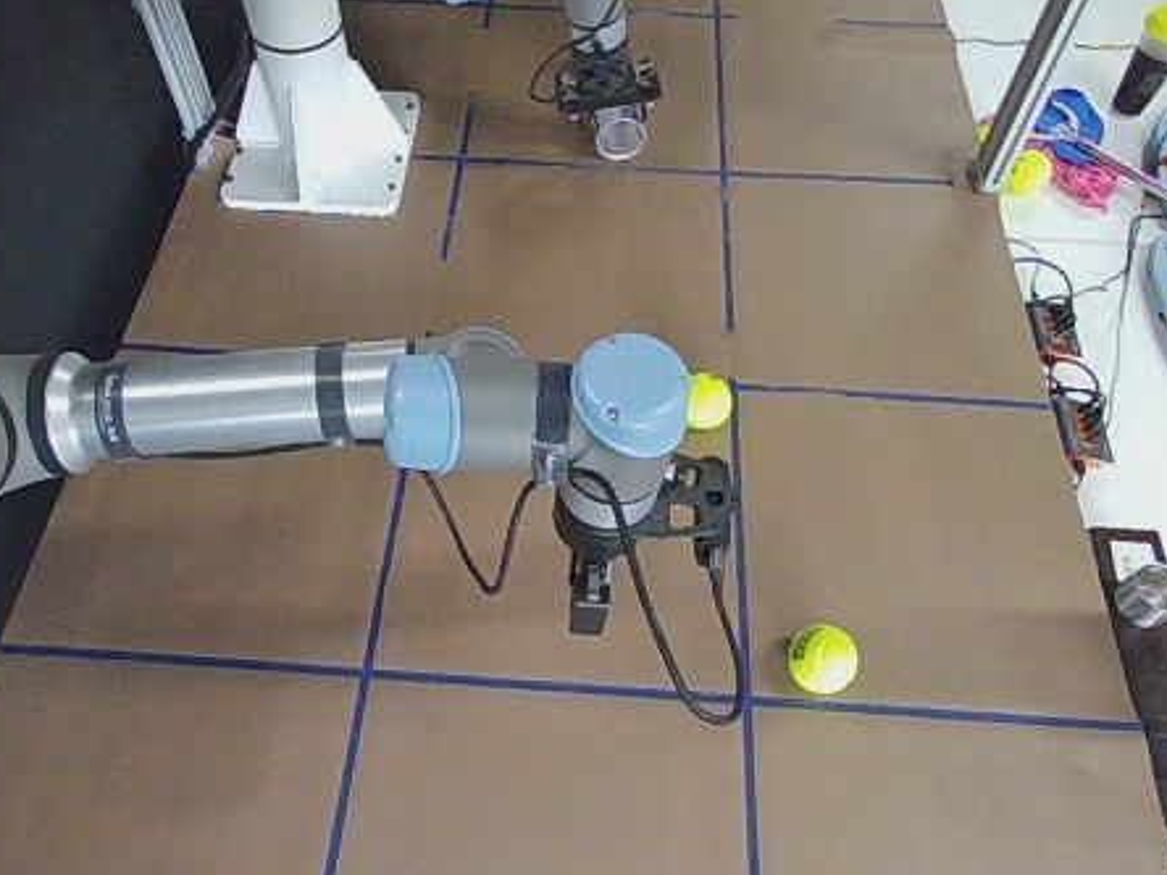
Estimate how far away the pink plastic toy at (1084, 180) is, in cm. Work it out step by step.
Real size ≈ 10.4 cm
Opposite edges: (1054, 166), (1113, 195)
Size in pixels = sqrt((1113 - 1054)^2 + (195 - 166)^2) = 66 px
Focal length ≈ 970 px
Depth = focal length * real size / size in pixels = 970 * 10.4 / 66 = 152.8 cm
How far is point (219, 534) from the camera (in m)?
1.12
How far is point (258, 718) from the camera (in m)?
1.00
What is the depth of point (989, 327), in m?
1.29
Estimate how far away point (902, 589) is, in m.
1.07
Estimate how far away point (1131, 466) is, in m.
1.29
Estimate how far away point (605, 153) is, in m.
1.48
